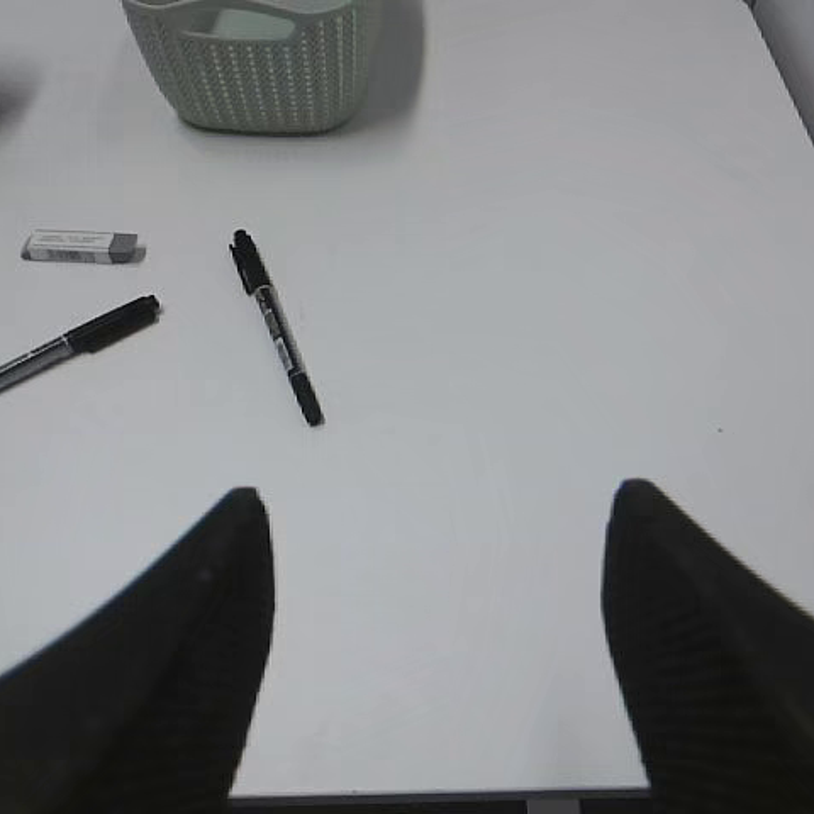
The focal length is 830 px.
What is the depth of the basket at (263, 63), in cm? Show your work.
True size ≈ 13.2 cm
Edge pixels: (148, 67), (370, 67)
Apparent size = 370 - 148 = 222 px
Depth = focal length * true size / apparent size = 830 * 13.2 / 222 = 49.4 cm
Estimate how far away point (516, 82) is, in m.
0.573
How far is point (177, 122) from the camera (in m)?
0.540
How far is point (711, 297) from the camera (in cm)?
45.6
